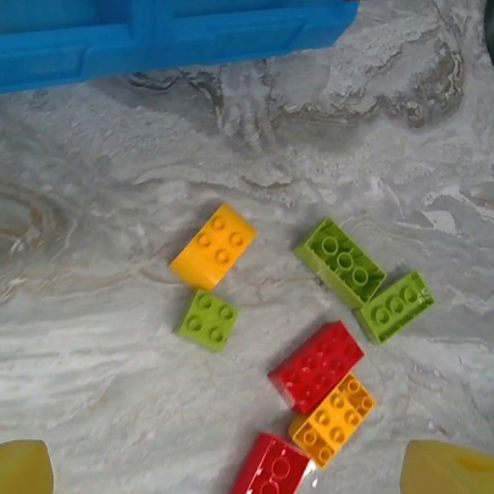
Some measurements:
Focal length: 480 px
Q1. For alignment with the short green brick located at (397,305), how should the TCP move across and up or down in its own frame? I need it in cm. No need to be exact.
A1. 13 cm right, 10 cm down

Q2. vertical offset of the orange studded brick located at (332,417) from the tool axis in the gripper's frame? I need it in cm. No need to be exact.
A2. 15 cm down

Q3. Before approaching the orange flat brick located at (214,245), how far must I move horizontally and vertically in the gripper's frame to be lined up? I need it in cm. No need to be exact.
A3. 1 cm left, 4 cm down

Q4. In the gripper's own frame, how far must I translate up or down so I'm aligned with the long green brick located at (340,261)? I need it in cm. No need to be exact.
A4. 6 cm down

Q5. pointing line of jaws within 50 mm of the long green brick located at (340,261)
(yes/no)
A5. No

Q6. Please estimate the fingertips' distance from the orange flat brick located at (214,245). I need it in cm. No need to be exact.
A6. 23 cm

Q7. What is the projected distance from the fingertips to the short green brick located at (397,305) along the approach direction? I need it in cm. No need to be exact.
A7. 26 cm

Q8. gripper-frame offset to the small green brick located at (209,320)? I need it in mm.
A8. 10 mm left, 81 mm down, 202 mm forward

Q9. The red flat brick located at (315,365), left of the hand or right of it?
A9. Right

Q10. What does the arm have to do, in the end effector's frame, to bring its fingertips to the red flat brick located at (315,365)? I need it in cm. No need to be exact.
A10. 6 cm right, 12 cm down, 20 cm forward

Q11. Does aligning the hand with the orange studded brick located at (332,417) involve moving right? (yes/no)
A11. Yes

